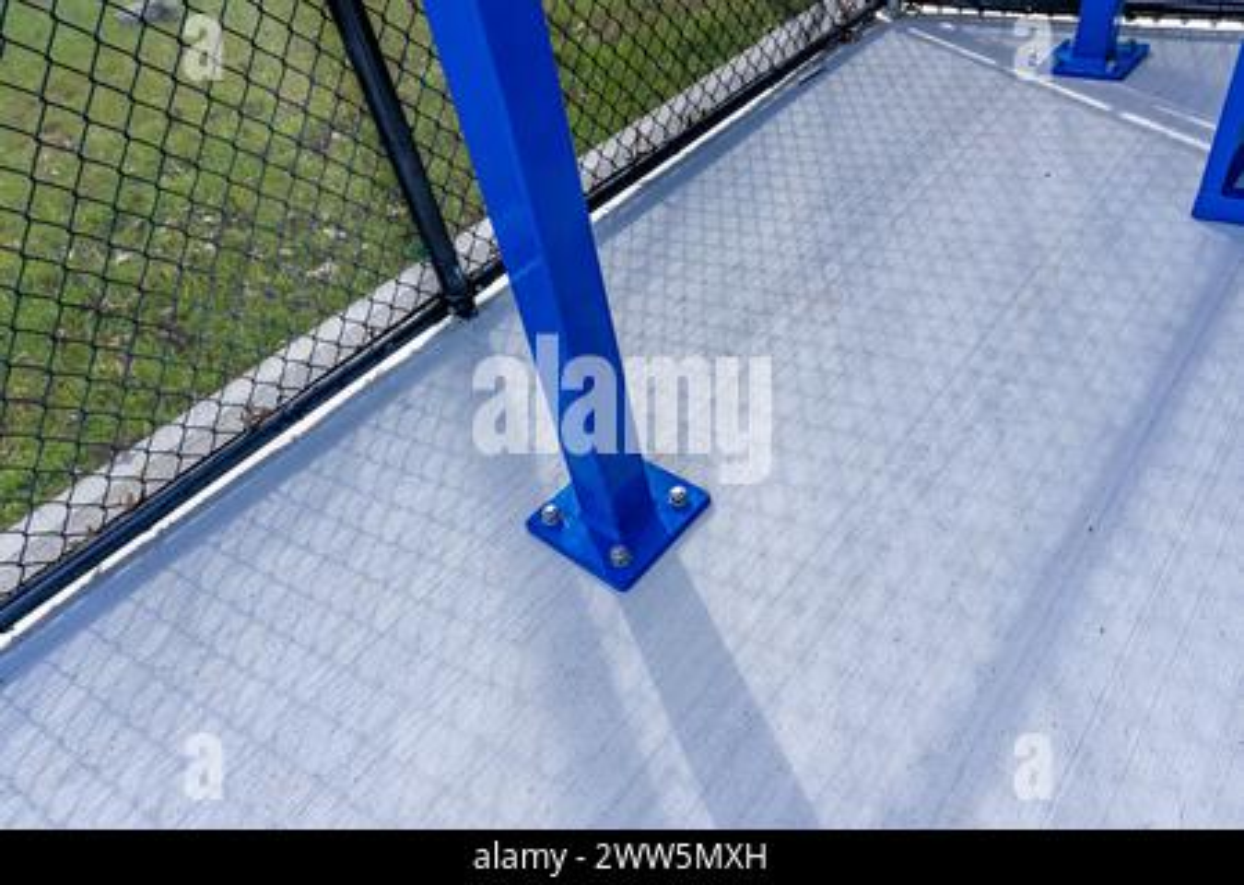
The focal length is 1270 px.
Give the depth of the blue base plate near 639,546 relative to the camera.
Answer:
206 centimeters.
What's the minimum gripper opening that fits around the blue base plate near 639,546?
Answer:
27 centimeters.
